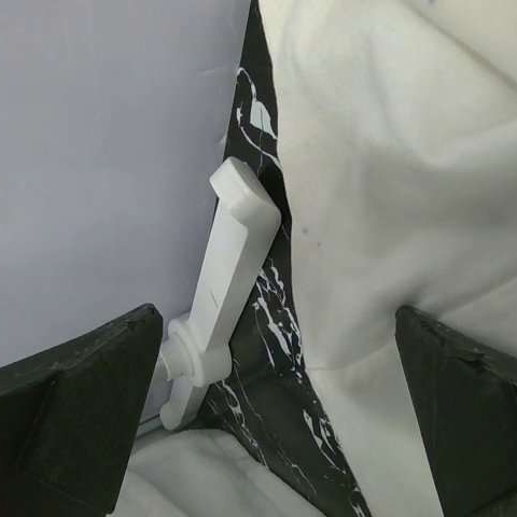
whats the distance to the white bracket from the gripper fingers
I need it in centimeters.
17.1
